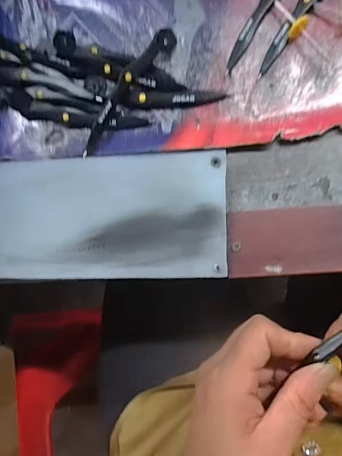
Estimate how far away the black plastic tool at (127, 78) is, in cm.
29.8
